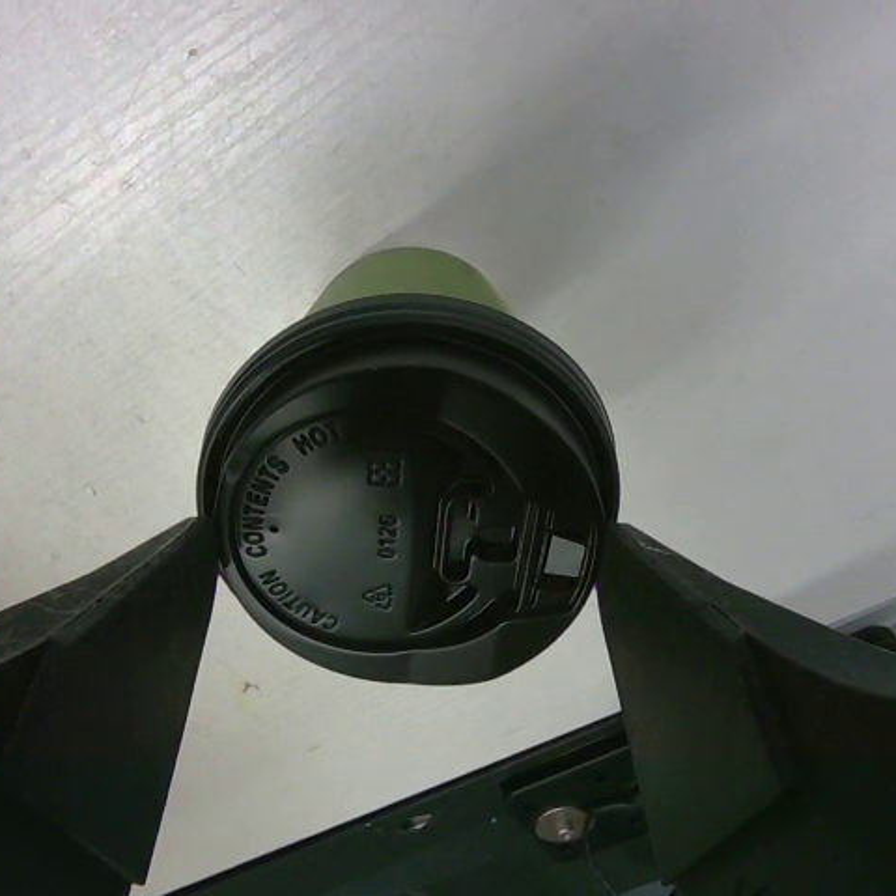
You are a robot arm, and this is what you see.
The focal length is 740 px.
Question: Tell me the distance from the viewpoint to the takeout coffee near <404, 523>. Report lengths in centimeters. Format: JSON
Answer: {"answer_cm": 14.6}

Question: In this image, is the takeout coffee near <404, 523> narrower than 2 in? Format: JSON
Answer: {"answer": false}

